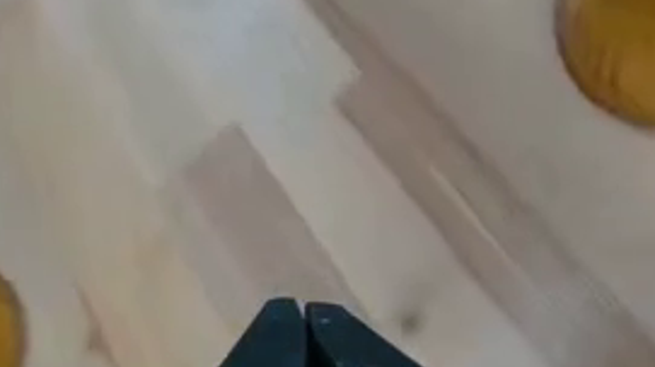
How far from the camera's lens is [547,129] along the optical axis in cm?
23.3

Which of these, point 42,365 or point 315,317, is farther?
point 42,365

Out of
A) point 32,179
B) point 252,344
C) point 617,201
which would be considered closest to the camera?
point 252,344

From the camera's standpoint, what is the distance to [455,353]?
9.01 inches

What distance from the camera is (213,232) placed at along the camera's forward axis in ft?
0.893

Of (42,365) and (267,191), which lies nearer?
(267,191)

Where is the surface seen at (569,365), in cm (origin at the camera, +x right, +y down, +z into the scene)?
(6.4, 4.9, 21.6)

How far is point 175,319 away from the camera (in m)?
0.271

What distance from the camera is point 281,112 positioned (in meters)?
0.271

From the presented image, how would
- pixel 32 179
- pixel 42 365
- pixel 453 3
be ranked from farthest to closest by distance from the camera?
pixel 32 179, pixel 42 365, pixel 453 3

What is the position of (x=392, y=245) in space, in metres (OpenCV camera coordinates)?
(0.019, 0.019, 0.244)

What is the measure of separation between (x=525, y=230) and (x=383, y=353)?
0.487 feet

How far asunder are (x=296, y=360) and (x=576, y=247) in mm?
154

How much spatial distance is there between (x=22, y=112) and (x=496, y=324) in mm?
214

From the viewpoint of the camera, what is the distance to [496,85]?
0.242 m

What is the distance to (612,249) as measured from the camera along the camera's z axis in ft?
0.716

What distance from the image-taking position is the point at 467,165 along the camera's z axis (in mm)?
240

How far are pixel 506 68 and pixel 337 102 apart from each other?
2.15 inches

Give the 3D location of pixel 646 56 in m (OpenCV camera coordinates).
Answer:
(0.081, -0.032, 0.213)

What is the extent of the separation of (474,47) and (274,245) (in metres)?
0.089

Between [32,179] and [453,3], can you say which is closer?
[453,3]

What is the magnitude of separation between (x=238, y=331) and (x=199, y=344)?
1.6 cm

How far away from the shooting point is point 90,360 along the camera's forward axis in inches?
11.13
